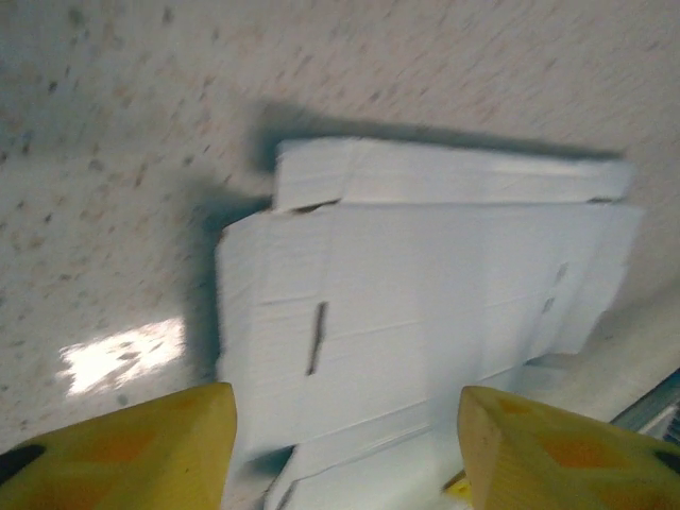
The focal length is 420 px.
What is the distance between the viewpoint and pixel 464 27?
0.168 meters

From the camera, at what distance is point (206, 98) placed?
5.02 inches

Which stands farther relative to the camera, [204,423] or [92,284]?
[92,284]

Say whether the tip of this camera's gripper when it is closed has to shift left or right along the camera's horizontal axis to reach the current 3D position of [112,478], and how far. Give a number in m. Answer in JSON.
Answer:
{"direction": "left", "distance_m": 0.033}

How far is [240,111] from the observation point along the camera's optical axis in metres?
0.134

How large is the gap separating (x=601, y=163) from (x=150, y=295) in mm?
275

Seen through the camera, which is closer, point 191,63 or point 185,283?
point 191,63

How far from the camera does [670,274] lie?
422 mm

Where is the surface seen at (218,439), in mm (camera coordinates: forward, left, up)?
(83, 25, -37)

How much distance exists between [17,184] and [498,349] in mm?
279

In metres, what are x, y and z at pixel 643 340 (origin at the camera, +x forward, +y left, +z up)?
(0.460, -0.341, -0.097)

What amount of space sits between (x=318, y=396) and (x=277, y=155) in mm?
124

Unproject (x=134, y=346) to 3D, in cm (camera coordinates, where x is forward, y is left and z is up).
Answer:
(14.7, 7.3, -3.3)

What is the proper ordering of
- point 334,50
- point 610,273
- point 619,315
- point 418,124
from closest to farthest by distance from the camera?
point 334,50 → point 418,124 → point 610,273 → point 619,315

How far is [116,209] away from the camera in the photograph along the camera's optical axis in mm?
126

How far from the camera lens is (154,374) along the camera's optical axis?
0.155 metres

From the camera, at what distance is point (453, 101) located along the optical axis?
18.0 cm

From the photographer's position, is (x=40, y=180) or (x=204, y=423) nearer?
(x=204, y=423)

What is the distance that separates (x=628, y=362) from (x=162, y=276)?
0.516 metres

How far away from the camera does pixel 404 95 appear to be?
165 mm

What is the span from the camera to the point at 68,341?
13.4 centimetres

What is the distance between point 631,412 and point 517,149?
538mm

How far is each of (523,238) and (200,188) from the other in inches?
7.65

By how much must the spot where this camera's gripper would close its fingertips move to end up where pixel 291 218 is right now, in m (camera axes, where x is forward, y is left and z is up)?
(0.067, 0.020, 0.048)

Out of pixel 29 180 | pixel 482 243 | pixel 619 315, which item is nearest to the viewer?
pixel 29 180

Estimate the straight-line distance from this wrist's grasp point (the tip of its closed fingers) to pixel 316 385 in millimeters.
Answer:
116

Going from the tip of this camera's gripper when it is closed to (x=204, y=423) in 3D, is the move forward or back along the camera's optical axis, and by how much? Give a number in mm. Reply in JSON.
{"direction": "back", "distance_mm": 18}
